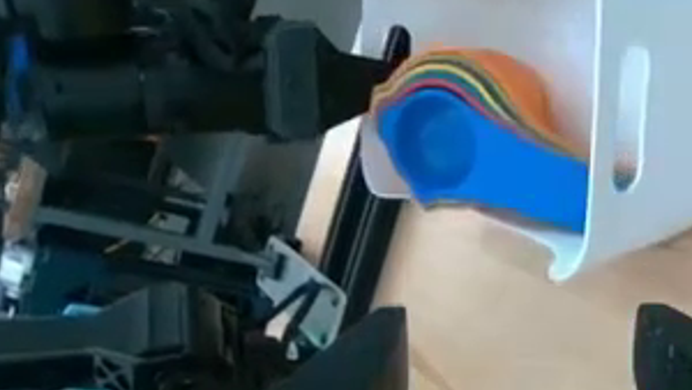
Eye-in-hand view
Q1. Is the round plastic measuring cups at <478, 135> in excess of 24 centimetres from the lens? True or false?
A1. true

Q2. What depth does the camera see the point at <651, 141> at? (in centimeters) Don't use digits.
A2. twenty-nine centimetres

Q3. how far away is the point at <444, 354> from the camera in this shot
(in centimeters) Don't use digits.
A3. forty-eight centimetres

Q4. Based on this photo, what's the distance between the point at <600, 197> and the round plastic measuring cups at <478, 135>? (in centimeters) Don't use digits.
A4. nine centimetres

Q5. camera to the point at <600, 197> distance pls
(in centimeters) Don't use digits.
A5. twenty-eight centimetres

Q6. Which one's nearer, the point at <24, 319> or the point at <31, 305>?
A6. the point at <24, 319>

